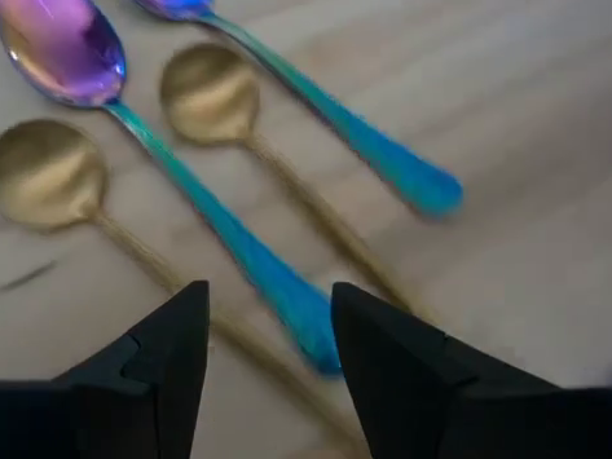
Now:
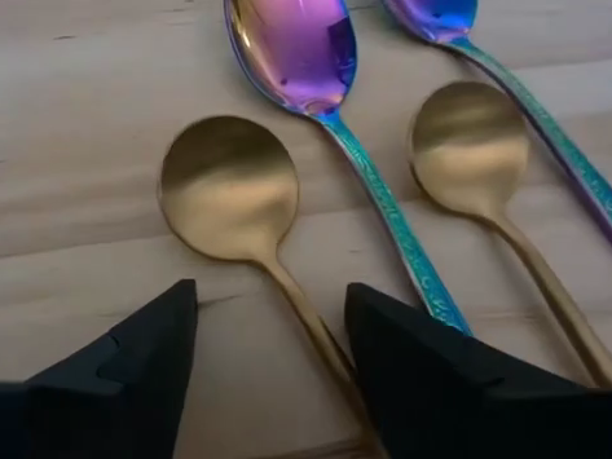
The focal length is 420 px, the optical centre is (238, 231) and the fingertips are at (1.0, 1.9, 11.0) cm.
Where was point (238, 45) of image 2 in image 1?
[15, 64]
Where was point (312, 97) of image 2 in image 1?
[94, 90]
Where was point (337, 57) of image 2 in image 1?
[97, 52]
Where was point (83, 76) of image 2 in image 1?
out of view
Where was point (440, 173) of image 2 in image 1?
[194, 119]
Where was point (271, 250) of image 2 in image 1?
[96, 209]
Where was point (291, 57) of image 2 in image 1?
[60, 62]
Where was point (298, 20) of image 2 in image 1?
[53, 31]
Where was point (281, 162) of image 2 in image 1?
[83, 144]
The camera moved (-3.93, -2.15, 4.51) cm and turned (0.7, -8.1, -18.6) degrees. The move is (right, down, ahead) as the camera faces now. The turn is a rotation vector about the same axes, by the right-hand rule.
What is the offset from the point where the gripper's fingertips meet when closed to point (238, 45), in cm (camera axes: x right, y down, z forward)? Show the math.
Same point in image 1: (15, 64)
Lens distortion: small
Corrected for the turn = (15, 64) rotated by (-0.7, 8.1, 18.6) degrees = (145, 29)
Disparity in x = 145 - 238 = -93 px
Pixels from centre = 145 - 238 = -93 px
Depth = (focal length · move right - pixels from centre · move ahead) / disparity = (420 · (-3.93) - (-93) · 4.51) / (-93) = (-1650.6 - (-419.43)) / (-93) = -1231.17 / (-93) = 13.2 cm
Right of the camera = (x - centre x) · depth / focal length = (238 - 238) · 13.2 / 420 = 0.0 cm
Down from the camera = (y - centre y) · depth / focal length = (45 - 231) · 13.2 / 420 = -5.8 cm
Offset = (right, down, depth) - fingertips = (0.0, -5.8, 13.2) - (1.0, 1.9, 11.0) = (-1.0, -7.7, 2.2) cm
Is that point where the fingertips would close? no
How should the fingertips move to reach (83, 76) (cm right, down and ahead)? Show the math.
Same point in image 1: out of view, so can't triangulate
Depth ≈ 13.1 cm
Right of the camera = (x - centre x) · depth / focal length = (83 - 238) · 13.1 / 420 = -4.8 cm
Down from the camera = (y - centre y) · depth / focal length = (76 - 231) · 13.1 / 420 = -4.8 cm
Offset = (right, down, depth) - fingertips = (-4.8, -4.8, 13.1) - (1.0, 1.9, 11.0) = (-5.8, -6.7, 2.1) cm
Is that point where the fingertips would close? no
